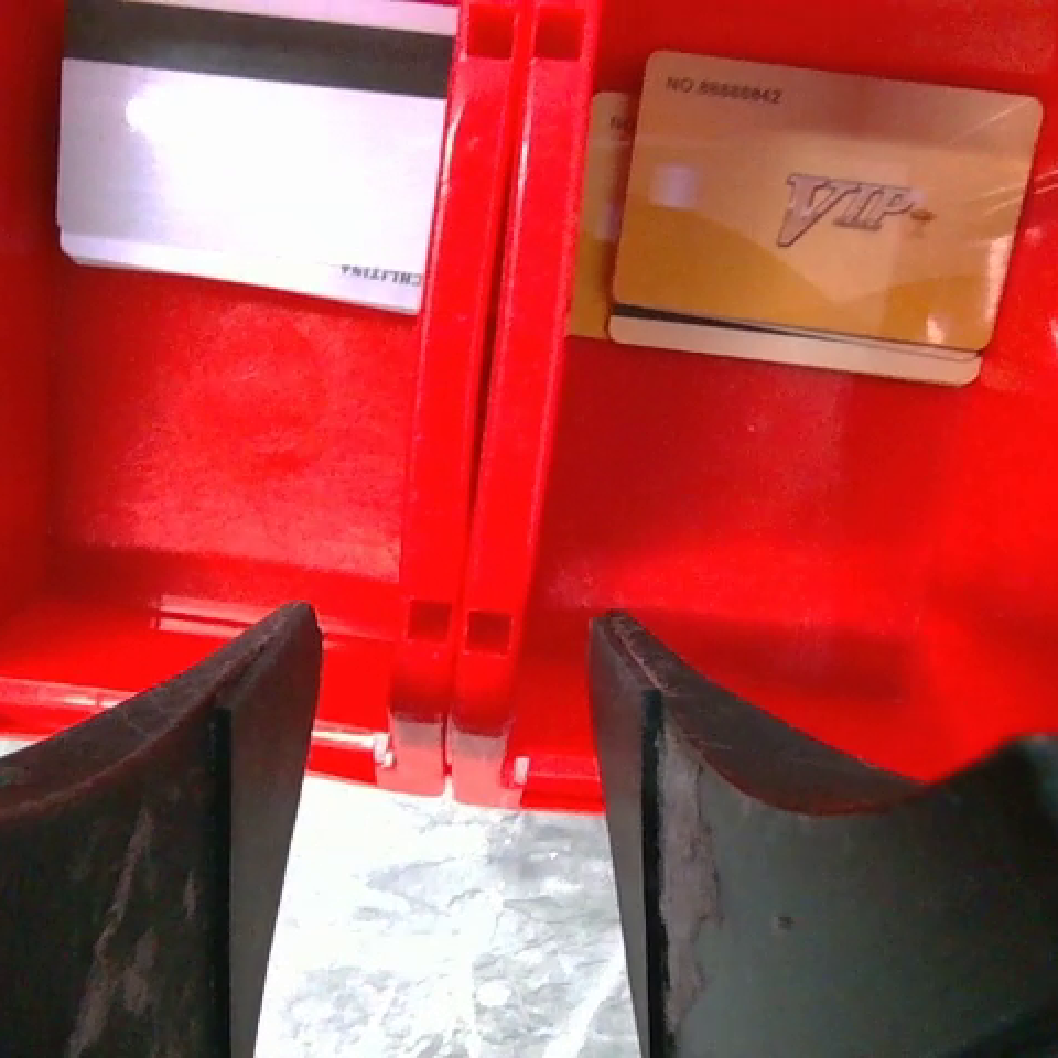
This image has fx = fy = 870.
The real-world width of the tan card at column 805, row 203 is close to 56 mm.
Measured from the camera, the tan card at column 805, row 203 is 196 mm away.
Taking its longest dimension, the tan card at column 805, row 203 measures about 89 mm.
